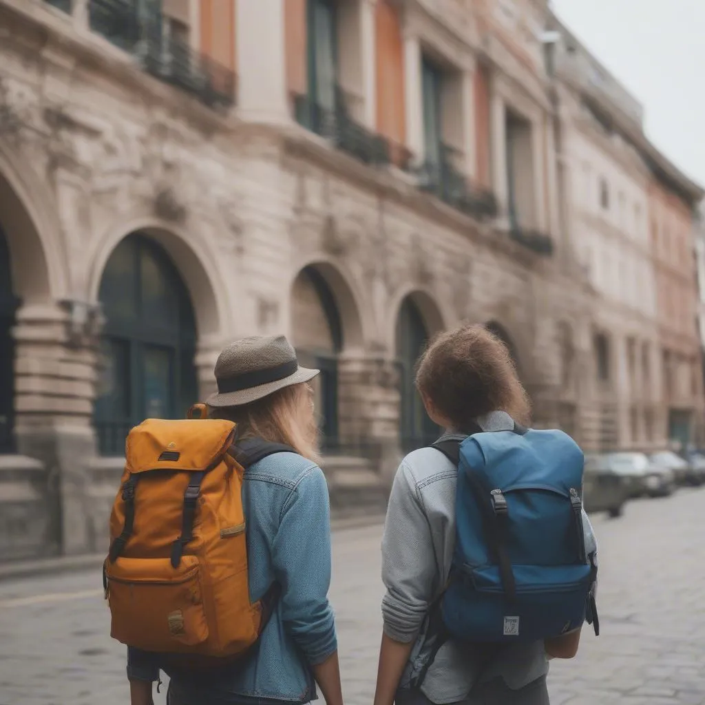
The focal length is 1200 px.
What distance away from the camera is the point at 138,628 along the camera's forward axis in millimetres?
2723

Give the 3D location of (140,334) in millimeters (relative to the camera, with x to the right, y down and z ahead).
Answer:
(-3017, -259, 17078)

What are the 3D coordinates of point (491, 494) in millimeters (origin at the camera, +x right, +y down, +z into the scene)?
(299, 307, 2594)

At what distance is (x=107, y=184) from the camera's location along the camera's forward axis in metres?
15.8

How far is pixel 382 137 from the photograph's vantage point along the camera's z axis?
938 inches

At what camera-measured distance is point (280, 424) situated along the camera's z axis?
305cm

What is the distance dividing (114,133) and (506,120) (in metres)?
19.1

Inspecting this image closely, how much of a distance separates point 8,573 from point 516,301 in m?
20.1

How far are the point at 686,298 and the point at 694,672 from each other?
172 feet

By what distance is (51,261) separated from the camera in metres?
14.7

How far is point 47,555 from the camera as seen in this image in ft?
46.4

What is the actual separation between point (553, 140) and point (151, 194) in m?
20.8

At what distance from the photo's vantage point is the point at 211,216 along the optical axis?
18.0m

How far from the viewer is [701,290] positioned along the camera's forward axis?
6203cm

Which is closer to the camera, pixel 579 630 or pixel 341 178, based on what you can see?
pixel 579 630

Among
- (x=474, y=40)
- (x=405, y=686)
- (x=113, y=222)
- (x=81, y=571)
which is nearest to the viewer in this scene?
(x=405, y=686)

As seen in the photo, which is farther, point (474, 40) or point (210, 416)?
point (474, 40)

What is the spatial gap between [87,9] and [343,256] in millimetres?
7412

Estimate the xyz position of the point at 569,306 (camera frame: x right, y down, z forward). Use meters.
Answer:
(6.35, -1.36, 35.28)

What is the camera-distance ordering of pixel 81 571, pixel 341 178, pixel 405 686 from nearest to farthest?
pixel 405 686, pixel 81 571, pixel 341 178

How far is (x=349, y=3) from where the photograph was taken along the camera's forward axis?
23.8m

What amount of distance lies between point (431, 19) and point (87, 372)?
14.9m

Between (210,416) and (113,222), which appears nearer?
(210,416)
